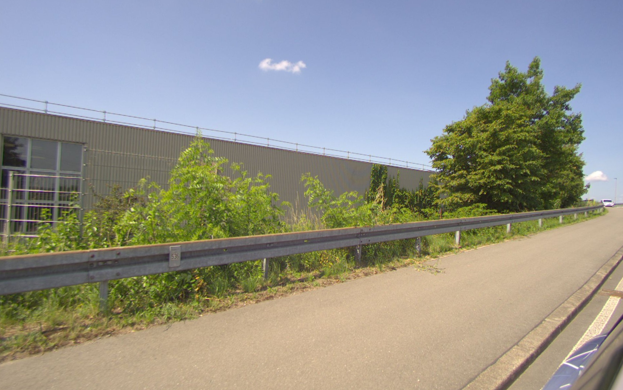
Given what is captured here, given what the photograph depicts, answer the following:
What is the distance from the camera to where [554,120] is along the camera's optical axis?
22046 millimetres

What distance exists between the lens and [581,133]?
2359cm

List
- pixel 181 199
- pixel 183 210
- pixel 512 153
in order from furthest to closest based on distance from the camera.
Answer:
pixel 512 153, pixel 181 199, pixel 183 210

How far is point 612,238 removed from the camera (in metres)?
11.4

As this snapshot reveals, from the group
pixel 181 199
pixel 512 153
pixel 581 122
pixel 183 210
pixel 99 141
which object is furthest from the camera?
pixel 581 122

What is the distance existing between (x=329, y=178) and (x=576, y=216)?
1892cm

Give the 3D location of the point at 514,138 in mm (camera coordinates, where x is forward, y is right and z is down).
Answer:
(17826, 10421, -2778)

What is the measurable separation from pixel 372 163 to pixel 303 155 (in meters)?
8.89

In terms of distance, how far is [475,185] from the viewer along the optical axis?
1990cm

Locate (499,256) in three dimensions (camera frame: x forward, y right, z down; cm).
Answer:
(763, 413, 129)

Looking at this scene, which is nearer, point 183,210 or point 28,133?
point 183,210

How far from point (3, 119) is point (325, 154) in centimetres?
2332

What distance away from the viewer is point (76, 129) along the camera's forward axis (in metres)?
21.0

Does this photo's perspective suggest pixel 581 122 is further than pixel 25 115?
Yes

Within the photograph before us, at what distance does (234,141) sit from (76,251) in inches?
927

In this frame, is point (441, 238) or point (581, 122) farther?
point (581, 122)

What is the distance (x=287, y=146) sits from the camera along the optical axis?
3033 cm

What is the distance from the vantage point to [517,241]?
32.7ft

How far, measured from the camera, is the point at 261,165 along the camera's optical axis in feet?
93.9

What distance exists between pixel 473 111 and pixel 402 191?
19368 millimetres

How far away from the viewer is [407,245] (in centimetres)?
759

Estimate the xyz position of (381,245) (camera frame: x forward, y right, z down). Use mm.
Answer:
(6758, 1371, 957)

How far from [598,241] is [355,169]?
24.9 meters
